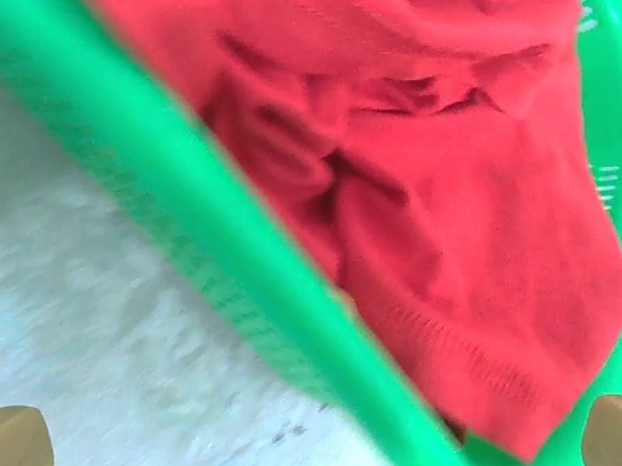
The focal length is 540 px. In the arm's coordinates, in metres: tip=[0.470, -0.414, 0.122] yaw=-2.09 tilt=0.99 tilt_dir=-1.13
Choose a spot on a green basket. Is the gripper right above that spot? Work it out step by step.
Green basket: pixel (264, 304)
Spot straight below the gripper: (101, 410)
Offset right in the picture ≈ -0.005 m, ignoring height (the point only appears right of the landing spot because of the viewpoint)
Offset up in the picture ≈ 0.021 m
Picture right, in the arm's axes = (cos(yaw), sin(yaw)) = (cos(-2.09), sin(-2.09)) = (-0.496, -0.868)
Picture up, in the arm's axes = (-sin(yaw), cos(yaw)) = (0.868, -0.496)
Move = offset right × picture right + offset up × picture up = -0.005 × (-0.496, -0.868) + 0.021 × (0.868, -0.496) = (0.021, -0.006) m
New position = tip + move = (0.470, -0.414) + (0.021, -0.006) = (0.491, -0.420) m
Length of the move = √(0.021² + (-0.006)²) = 0.022 m
Lined up (within 0.02 m)? 0.022 ≥ 0.02, so no
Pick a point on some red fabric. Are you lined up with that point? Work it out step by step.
Red fabric: pixel (374, 51)
Spot straight below the gripper: (101, 410)
Offset right in the picture ≈ 0.016 m
Offset up in the picture ≈ 0.082 m
Picture right, in the arm's axes = (cos(yaw), sin(yaw)) = (cos(-2.09), sin(-2.09)) = (-0.496, -0.868)
Picture up, in the arm's axes = (-sin(yaw), cos(yaw)) = (0.868, -0.496)
Move = offset right × picture right + offset up × picture up = 0.016 × (-0.496, -0.868) + 0.082 × (0.868, -0.496) = (0.063, -0.055) m
New position = tip + move = (0.470, -0.414) + (0.063, -0.055) = (0.533, -0.469) m
Length of the move = √(0.063² + (-0.055)²) = 0.084 m
Lined up (within 0.02 m)? 0.084 ≥ 0.02, so no
